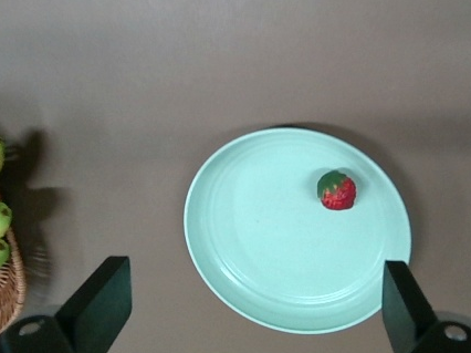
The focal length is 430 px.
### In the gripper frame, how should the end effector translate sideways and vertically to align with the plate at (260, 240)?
0.5 in to the left, 2.8 in down

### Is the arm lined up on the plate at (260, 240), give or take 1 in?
no

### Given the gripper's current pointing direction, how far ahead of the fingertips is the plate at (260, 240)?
9.2 in

